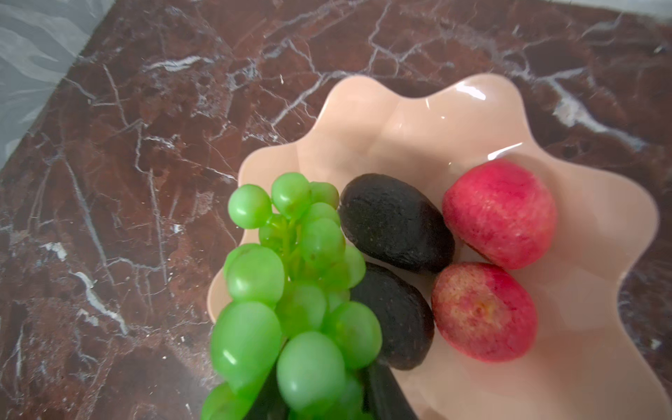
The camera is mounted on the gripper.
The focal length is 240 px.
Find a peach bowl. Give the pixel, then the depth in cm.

(419, 119), 18cm

